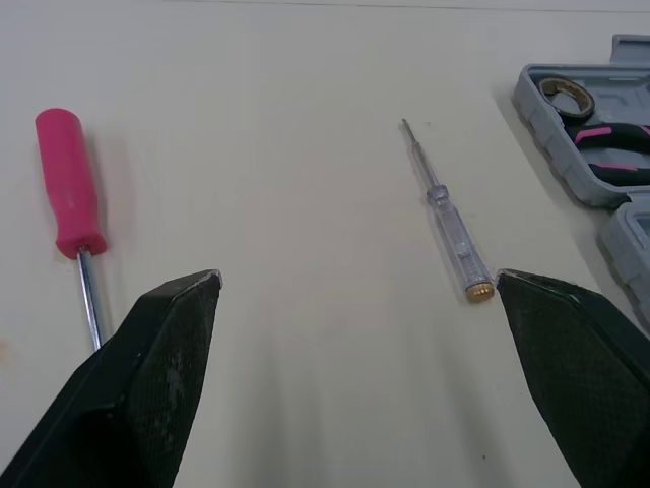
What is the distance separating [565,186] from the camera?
0.817 ft

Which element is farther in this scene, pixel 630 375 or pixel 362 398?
pixel 362 398

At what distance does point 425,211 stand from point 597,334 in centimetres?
16.5

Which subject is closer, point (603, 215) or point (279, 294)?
point (279, 294)

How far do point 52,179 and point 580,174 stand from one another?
28.1 cm

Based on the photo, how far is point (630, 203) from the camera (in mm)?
215

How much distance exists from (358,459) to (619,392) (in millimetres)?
120

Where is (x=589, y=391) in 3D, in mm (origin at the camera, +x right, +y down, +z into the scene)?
(45, 25, 68)

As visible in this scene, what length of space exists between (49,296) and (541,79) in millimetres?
327

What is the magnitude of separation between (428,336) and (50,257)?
18.2 centimetres

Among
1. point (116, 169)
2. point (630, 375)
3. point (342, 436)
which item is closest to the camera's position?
point (630, 375)

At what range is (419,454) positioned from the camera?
16.1 centimetres

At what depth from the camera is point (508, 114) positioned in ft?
0.924

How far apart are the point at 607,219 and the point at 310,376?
7.92 inches

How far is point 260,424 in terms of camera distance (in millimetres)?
161

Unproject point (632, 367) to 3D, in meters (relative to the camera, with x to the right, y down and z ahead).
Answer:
(0.046, 0.018, 0.060)

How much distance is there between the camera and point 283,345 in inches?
7.04

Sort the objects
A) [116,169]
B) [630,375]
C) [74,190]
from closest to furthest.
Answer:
1. [630,375]
2. [74,190]
3. [116,169]

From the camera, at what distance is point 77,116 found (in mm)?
236

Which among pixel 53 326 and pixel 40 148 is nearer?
pixel 53 326

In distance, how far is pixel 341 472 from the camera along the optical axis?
0.155 m

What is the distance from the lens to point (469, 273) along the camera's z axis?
0.685 ft

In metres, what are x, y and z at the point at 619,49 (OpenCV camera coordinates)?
(0.215, -0.145, 0.291)
